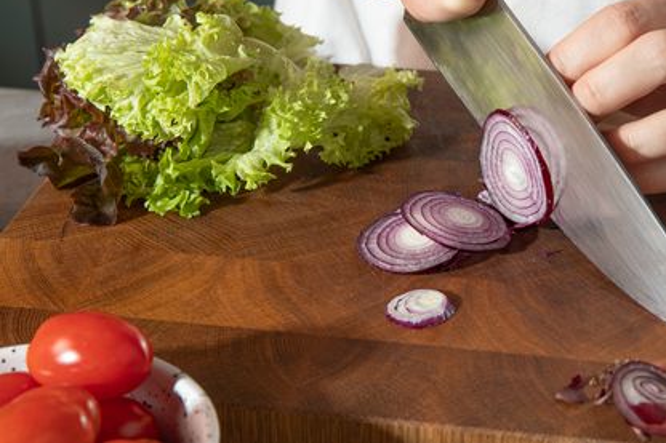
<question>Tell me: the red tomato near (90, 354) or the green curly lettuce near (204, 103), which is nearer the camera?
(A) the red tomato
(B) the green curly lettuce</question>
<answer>A</answer>
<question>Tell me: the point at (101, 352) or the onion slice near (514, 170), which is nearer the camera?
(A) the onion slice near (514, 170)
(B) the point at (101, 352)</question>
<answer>B</answer>
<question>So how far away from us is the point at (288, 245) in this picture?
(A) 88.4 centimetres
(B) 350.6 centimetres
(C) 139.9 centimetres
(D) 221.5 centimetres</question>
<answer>A</answer>
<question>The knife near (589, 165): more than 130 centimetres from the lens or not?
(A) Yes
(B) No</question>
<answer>B</answer>
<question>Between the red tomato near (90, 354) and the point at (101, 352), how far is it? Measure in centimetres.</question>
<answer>0.4 centimetres</answer>
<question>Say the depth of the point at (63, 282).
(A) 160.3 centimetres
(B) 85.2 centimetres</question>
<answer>B</answer>
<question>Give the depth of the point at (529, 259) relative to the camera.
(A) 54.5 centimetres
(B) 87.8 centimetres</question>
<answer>B</answer>
